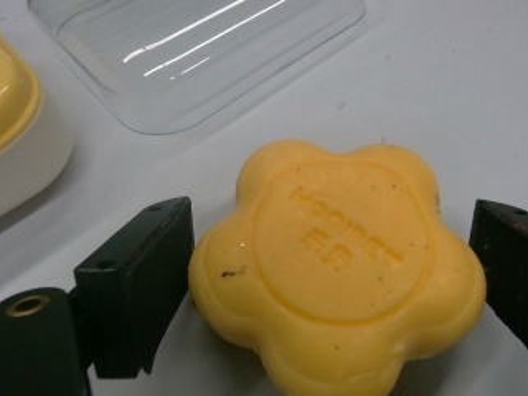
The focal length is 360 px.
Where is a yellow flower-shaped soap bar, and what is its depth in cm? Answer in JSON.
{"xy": [337, 279], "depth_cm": 7.0}
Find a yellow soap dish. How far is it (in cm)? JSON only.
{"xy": [7, 142], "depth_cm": 9.3}
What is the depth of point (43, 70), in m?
0.149
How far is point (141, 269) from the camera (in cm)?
6.6
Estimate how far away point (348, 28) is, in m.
0.165
